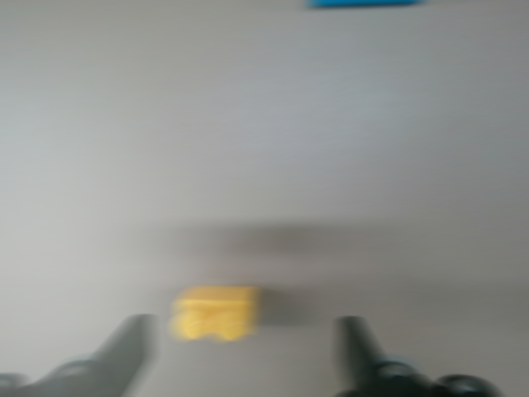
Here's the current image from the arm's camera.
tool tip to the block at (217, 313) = 0.123 metres
